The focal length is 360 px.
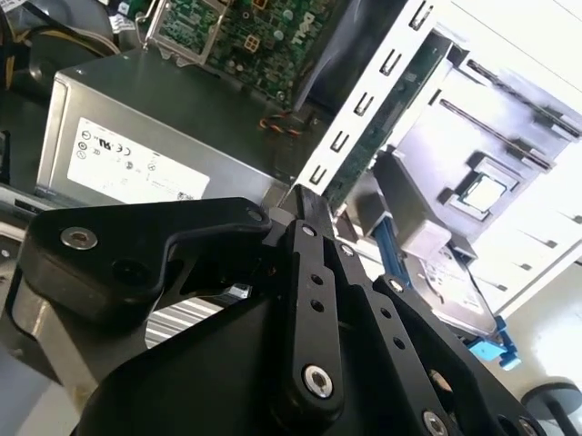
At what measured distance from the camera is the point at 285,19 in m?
0.296

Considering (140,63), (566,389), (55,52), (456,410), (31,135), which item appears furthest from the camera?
(566,389)

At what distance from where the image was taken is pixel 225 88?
1.005 feet

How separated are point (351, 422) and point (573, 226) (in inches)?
18.59

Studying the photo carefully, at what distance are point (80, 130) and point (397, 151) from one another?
0.905ft

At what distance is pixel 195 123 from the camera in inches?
8.73

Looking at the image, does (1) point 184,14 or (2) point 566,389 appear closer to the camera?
(1) point 184,14

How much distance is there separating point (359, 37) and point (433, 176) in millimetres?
232

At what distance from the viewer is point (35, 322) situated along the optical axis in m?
0.071

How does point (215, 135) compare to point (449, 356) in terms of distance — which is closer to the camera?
point (449, 356)

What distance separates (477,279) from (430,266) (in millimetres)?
165

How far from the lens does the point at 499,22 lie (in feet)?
1.004

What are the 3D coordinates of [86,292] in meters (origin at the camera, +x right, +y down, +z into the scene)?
(-0.037, 0.014, 0.064)

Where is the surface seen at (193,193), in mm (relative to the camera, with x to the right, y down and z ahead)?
(-60, -15, 223)

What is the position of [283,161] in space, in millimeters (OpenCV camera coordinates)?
(-5, -37, 239)

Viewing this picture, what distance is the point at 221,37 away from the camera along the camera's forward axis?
0.992 feet

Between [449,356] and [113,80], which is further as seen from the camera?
[113,80]

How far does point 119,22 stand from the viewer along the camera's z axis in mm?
302

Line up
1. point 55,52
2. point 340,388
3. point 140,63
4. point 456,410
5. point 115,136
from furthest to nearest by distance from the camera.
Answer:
point 55,52
point 140,63
point 115,136
point 456,410
point 340,388

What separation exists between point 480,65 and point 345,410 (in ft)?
1.050

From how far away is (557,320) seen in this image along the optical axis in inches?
63.09

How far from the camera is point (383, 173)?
0.358m

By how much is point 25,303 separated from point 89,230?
19 millimetres
